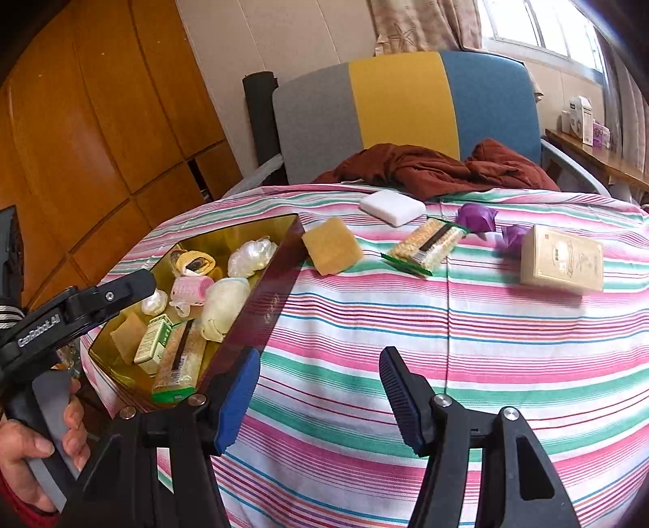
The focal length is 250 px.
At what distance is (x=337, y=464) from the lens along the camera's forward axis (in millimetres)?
138

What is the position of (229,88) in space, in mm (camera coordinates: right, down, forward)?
(-522, -1149, 1062)

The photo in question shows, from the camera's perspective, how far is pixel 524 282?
19.2 centimetres

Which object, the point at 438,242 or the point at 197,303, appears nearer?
the point at 438,242

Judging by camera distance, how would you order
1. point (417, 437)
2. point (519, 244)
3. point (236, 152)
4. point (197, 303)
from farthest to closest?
1. point (236, 152)
2. point (197, 303)
3. point (519, 244)
4. point (417, 437)

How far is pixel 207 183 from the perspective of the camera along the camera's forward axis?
1.239 m

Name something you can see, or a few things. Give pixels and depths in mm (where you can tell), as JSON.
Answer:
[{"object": "side shelf", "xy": [600, 154]}, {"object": "snack packet", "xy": [430, 243], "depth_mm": 251}, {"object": "brown garment", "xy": [434, 166], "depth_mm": 358}, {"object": "tan sponge", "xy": [332, 249], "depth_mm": 273}, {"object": "gold tin", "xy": [263, 309], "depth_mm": 233}, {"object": "white block", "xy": [391, 207], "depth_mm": 337}]

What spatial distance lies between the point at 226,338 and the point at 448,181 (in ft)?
1.307

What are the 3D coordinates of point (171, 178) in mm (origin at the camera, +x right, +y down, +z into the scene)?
(-726, -522, 1002)

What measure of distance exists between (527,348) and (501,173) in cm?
33.5

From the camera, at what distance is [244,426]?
0.574 feet

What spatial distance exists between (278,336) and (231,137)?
1539 mm

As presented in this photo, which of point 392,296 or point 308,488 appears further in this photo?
point 392,296

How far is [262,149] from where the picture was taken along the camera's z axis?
1.124 m

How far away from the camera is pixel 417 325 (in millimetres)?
208

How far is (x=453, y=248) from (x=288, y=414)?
10.01 inches

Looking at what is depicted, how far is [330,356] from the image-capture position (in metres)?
0.207

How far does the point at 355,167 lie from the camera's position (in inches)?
18.80
